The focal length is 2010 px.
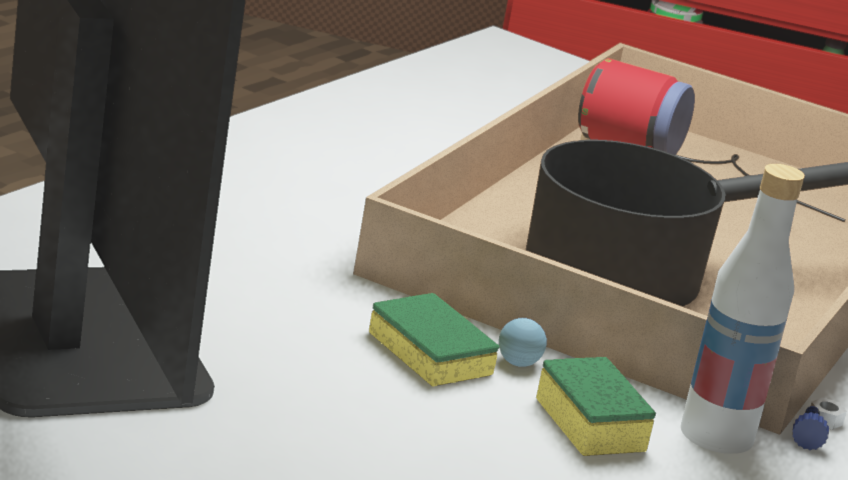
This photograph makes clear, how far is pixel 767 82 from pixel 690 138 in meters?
0.678

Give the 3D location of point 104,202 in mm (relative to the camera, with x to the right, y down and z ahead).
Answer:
(-236, -28, 1479)

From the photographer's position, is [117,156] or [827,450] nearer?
[117,156]

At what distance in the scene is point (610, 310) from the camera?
166.2 centimetres

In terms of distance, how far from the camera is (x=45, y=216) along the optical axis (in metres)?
1.534

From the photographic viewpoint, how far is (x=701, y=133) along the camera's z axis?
222.3 cm

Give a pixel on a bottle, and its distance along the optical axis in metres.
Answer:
(745, 323), 1.537 metres

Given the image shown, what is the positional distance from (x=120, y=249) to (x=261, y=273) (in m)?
0.307

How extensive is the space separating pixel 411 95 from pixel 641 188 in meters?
0.381

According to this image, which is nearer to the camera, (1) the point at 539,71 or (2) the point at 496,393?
(2) the point at 496,393

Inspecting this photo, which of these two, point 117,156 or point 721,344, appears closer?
point 117,156

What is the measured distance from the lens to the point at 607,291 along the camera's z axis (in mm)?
1658

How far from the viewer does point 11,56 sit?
4003mm

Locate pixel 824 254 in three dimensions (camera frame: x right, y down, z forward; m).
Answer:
(0.394, 0.014, 1.974)

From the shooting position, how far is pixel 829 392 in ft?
5.611

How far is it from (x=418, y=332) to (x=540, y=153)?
51.5 centimetres

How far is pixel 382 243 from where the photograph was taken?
1.745m

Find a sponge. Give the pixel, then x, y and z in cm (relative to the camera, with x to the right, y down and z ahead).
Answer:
(433,339), at (0.8, 8.0, 161.7)

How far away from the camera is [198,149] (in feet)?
4.181
